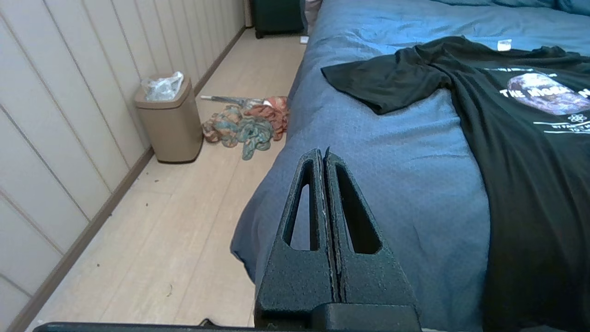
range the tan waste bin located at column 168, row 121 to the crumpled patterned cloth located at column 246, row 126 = 355 mm
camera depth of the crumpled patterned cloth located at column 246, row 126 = 1395 mm
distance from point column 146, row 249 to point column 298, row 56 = 1597 mm
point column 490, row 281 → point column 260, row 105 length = 1292 mm
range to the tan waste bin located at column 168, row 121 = 1165 mm
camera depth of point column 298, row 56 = 2090 mm
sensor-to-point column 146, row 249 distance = 1050 mm
